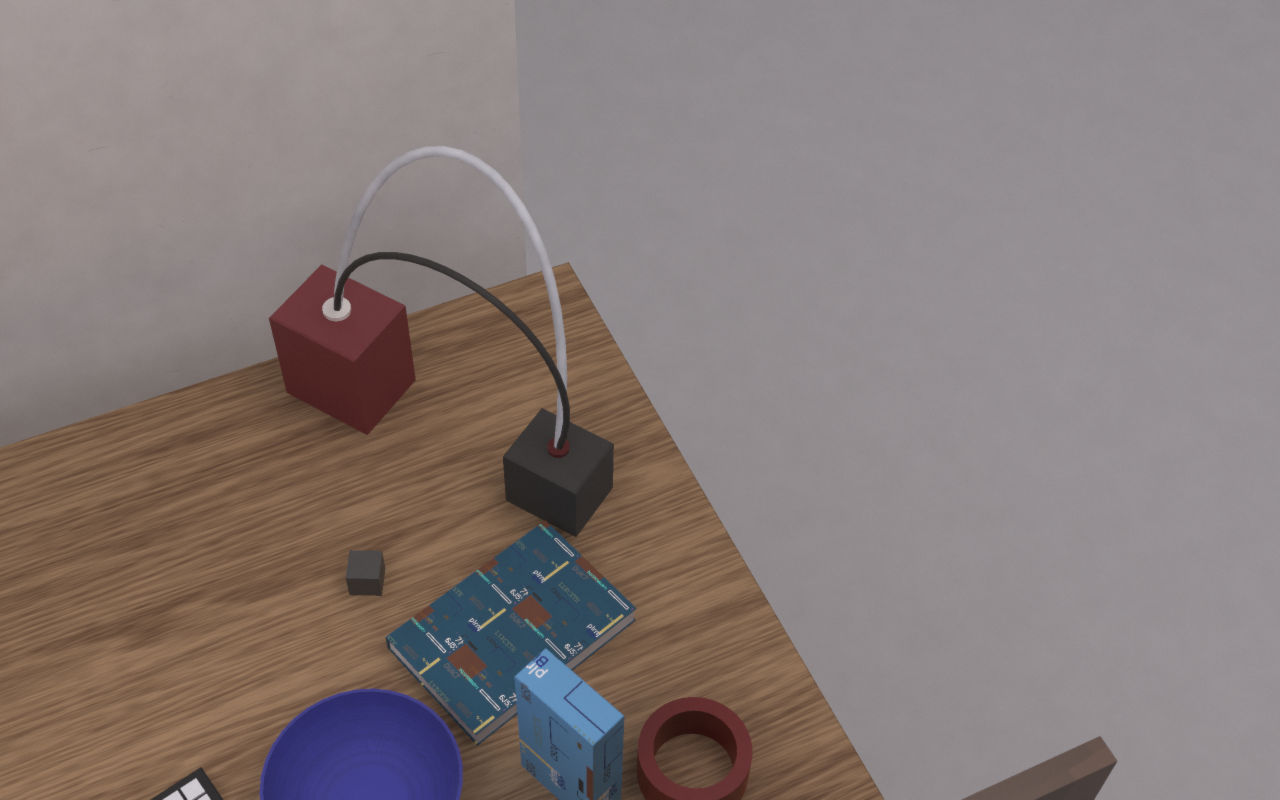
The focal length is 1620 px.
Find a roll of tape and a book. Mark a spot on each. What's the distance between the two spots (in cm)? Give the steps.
Roll of tape: at (700, 723), depth ≈ 150.6 cm
Book: at (509, 628), depth ≈ 156.2 cm
Difference across the image ≈ 19.9 cm
Depth difference = 156.2 - 150.6 = 5.6 cm
Straight-line distance = sqrt(difference across the image^2 + depth difference^2) = sqrt(19.9^2 + 5.6^2) = 20.7 cm
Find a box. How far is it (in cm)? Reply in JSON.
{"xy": [568, 732], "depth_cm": 134.9}
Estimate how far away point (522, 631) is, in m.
1.560
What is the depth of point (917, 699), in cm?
225.4
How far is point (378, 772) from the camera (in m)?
1.489
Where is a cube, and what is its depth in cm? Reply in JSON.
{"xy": [365, 573], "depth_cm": 158.5}
